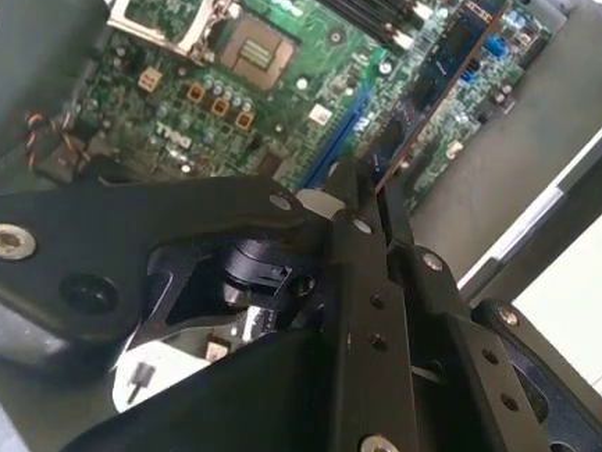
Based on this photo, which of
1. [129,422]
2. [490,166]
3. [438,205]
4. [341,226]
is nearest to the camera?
[129,422]

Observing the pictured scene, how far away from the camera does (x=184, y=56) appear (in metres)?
0.368

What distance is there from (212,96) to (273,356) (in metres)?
0.324

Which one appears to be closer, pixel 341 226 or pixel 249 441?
pixel 249 441

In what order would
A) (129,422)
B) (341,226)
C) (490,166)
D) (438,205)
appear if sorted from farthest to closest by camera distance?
(438,205) > (490,166) > (341,226) > (129,422)

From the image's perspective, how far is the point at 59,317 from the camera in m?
0.068

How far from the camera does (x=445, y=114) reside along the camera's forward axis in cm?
37.6

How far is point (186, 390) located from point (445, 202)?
0.334m

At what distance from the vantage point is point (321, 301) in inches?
3.88

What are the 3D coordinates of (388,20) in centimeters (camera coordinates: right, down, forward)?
(5.6, -13.1, 34.1)

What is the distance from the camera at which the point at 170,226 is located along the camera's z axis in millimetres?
91

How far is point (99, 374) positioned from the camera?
0.073m

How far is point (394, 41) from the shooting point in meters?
0.340

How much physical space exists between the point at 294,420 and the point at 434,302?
0.143 feet

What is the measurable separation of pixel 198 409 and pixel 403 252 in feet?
0.221

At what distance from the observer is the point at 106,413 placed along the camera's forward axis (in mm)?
70

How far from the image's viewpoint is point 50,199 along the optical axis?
0.083m

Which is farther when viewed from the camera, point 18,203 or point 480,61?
point 480,61

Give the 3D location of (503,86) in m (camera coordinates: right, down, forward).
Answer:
(0.136, -0.094, 0.357)

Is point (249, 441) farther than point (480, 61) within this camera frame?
No

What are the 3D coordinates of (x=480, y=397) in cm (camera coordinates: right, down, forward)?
(2.6, 2.5, 7.8)

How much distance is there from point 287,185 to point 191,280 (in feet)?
1.034

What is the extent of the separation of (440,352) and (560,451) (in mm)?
27
